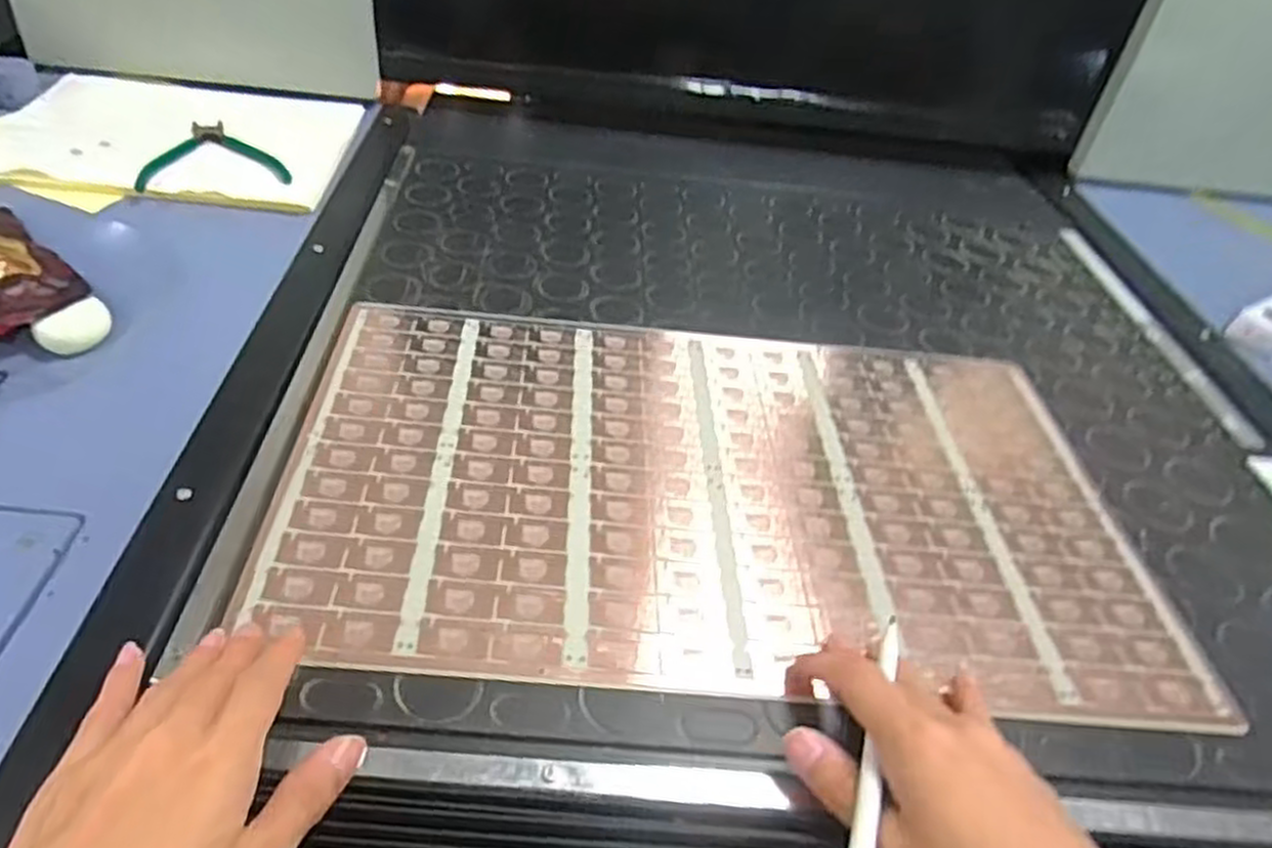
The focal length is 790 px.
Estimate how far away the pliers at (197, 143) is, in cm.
73.4
